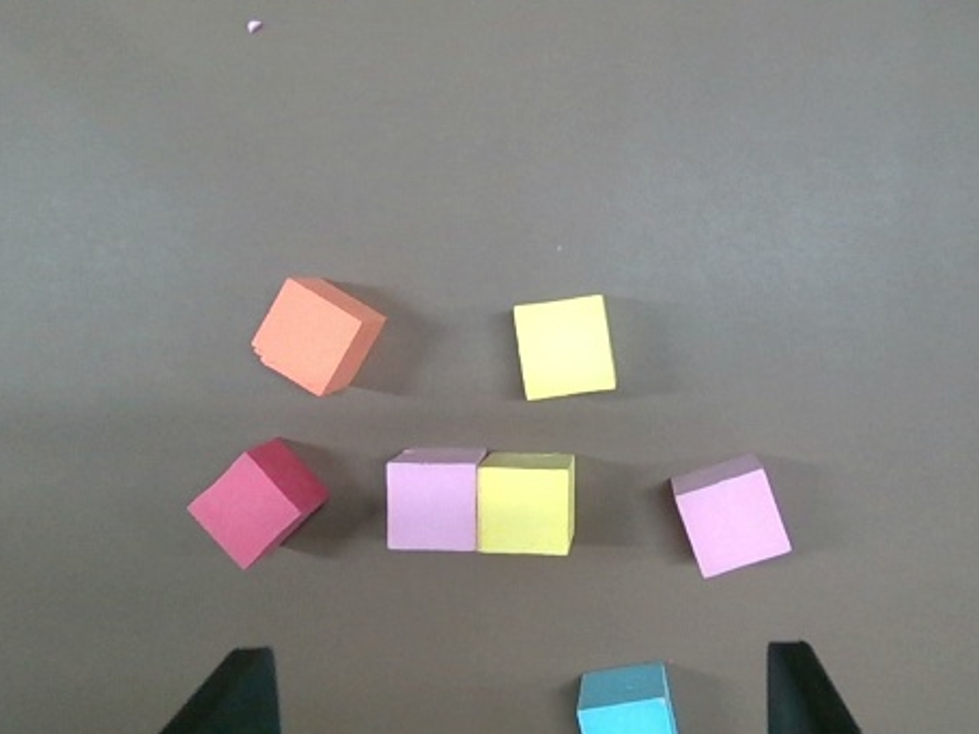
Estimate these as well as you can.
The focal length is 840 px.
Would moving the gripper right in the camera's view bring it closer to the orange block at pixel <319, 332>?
No
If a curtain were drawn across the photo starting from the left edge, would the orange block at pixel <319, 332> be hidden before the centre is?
Yes
